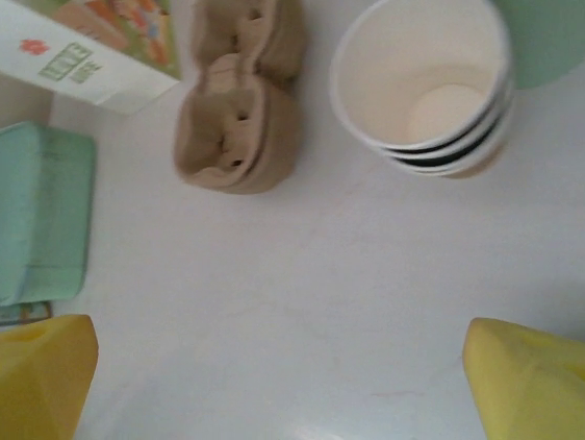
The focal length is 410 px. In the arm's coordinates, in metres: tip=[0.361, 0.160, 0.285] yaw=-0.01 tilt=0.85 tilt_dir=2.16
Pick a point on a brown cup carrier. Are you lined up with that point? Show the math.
Brown cup carrier: at (248, 28)
Where the gripper would land if it went straight down: (466, 293)
Error right in the picture ≈ -0.185 m
Error up in the picture ≈ 0.267 m
Picture right, in the arm's axes = (cos(yaw), sin(yaw)) = (cos(-0.01), sin(-0.01)) = (1.000, -0.010)
Picture up, in the arm's axes = (-sin(yaw), cos(yaw)) = (0.010, 1.000)
Move = error right * picture right + error up * picture up = -0.185 * (1.000, -0.010) + 0.267 * (0.010, 1.000) = (-0.182, 0.269) m
Target = tip + move = (0.361, 0.160) + (-0.182, 0.269) = (0.179, 0.429) m
Length of the move = sqrt((-0.182)^2 + 0.269^2) = 0.325 m
Lined up (within 0.02 m)? 0.325 >= 0.02, so no
